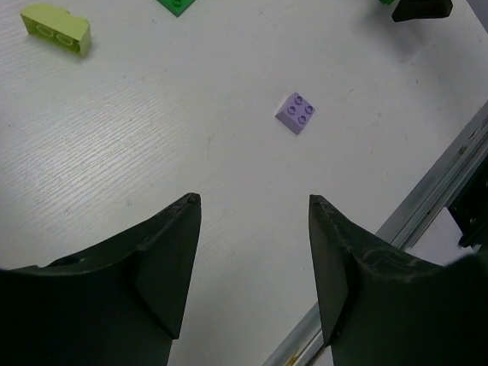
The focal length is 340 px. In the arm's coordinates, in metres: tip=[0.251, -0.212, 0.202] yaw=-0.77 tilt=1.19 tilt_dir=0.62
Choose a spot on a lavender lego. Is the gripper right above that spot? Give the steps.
Lavender lego: at (295, 114)
Where the gripper would land: (176, 230)
Gap right in the image ≈ 0.116 m
Gap up in the image ≈ 0.129 m
Image right, in the arm's axes = (cos(yaw), sin(yaw)) = (cos(-0.77), sin(-0.77)) = (0.718, -0.696)
Image up, in the arm's axes = (-sin(yaw), cos(yaw)) = (0.696, 0.718)
Move = gap right × image right + gap up × image up = 0.116 × (0.718, -0.696) + 0.129 × (0.696, 0.718) = (0.173, 0.012) m
Goal = tip + move = (0.251, -0.212) + (0.173, 0.012) = (0.424, -0.200) m
Length of the move = √(0.173² + 0.012²) = 0.173 m
Lined up (within 0.02 m)? 0.173 ≥ 0.02, so no
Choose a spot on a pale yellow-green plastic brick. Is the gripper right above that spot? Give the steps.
Pale yellow-green plastic brick: at (48, 21)
Where the gripper would land: (176, 230)
Gap right in the image ≈ -0.124 m
Gap up in the image ≈ 0.162 m
Image right, in the arm's axes = (cos(yaw), sin(yaw)) = (cos(-0.77), sin(-0.77)) = (0.718, -0.696)
Image up, in the arm's axes = (-sin(yaw), cos(yaw)) = (0.696, 0.718)
Move = gap right × image right + gap up × image up = -0.124 × (0.718, -0.696) + 0.162 × (0.696, 0.718) = (0.024, 0.203) m
Goal = tip + move = (0.251, -0.212) + (0.024, 0.203) = (0.275, -0.009) m
Length of the move = √(0.024² + 0.203²) = 0.204 m
Lined up (within 0.02 m)? 0.204 ≥ 0.02, so no
